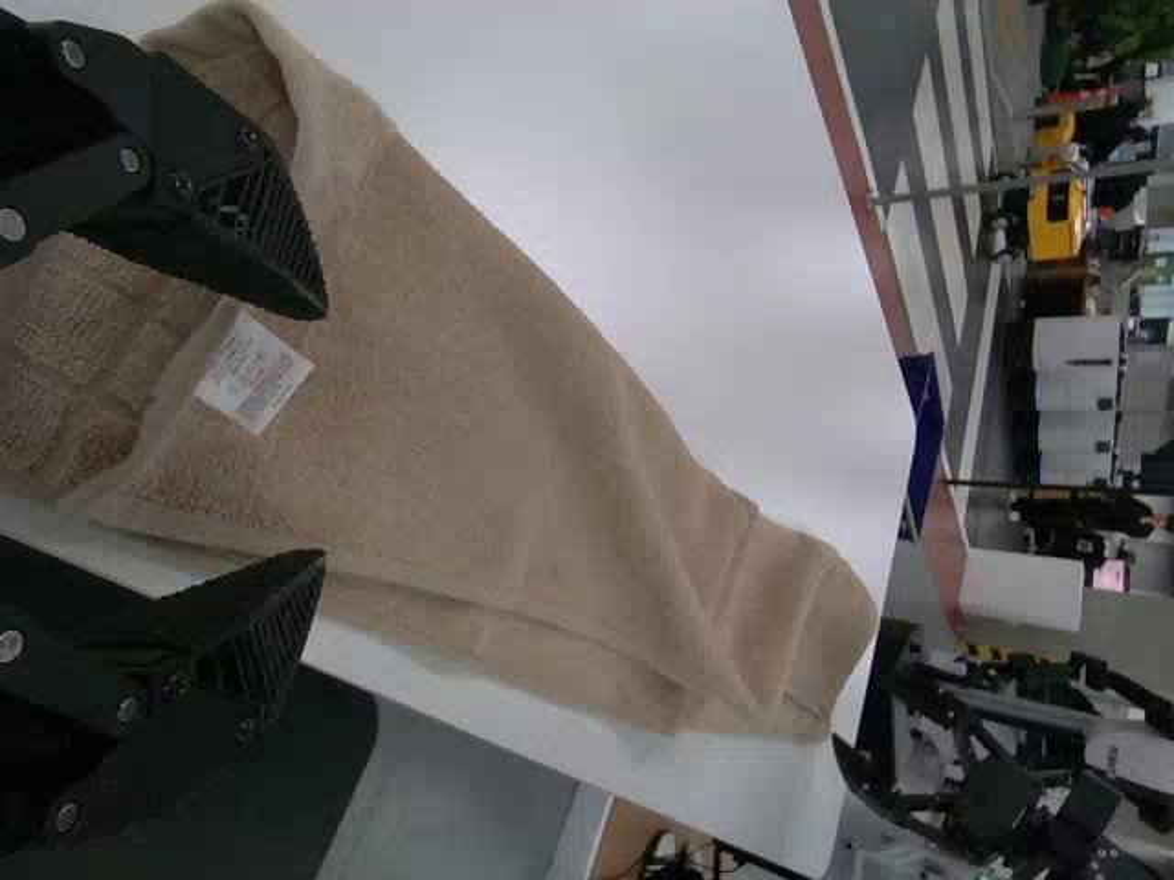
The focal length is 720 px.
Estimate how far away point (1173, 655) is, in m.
5.895
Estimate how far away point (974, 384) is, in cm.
634.8
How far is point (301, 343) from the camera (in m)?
0.245
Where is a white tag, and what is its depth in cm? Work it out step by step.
Pixel: (254, 373)
Opposite edges: (226, 415), (278, 337)
Span in the image = sqrt((278 - 226)^2 + (415 - 337)^2) = 94 px
Physical span ≈ 3.0 cm
Distance = focal length * physical span / span in the image = 720 * 3.0 / 94 = 23.0 cm
